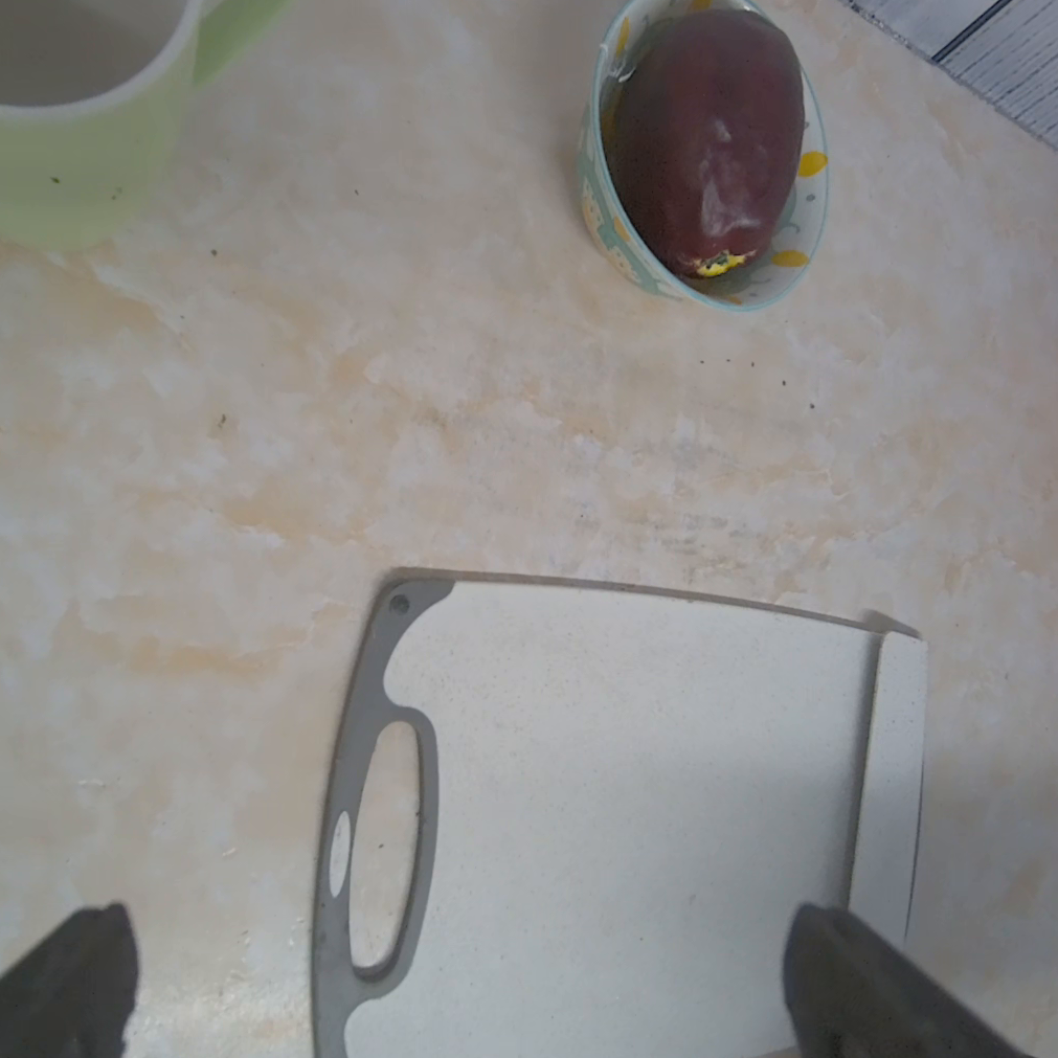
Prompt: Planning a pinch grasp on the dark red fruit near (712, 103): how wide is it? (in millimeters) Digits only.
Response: 72

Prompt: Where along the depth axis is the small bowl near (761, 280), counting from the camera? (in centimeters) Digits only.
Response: 29.4

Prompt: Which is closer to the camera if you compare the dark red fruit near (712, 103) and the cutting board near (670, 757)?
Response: dark red fruit

